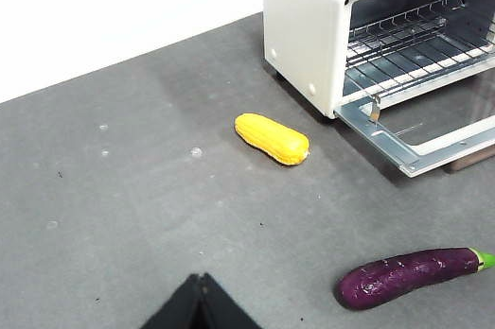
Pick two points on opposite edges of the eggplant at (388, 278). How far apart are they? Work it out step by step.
Physical span ≈ 15.0 cm
Endpoints: (335, 297), (475, 249)
Span in the image = √((475 − 335)² + (297 − 249)²) = 148 px
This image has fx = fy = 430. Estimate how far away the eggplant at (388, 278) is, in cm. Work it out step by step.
Distance = focal length × physical span ÷ span in the image = 430 × 15.0 ÷ 148 = 43.6 cm
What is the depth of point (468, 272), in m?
0.44
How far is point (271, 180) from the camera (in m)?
0.59
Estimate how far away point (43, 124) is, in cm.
75.8
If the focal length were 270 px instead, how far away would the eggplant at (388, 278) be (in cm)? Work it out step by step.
Distance = focal length × physical span ÷ span in the image = 270 × 15.0 ÷ 148 = 27.4 cm
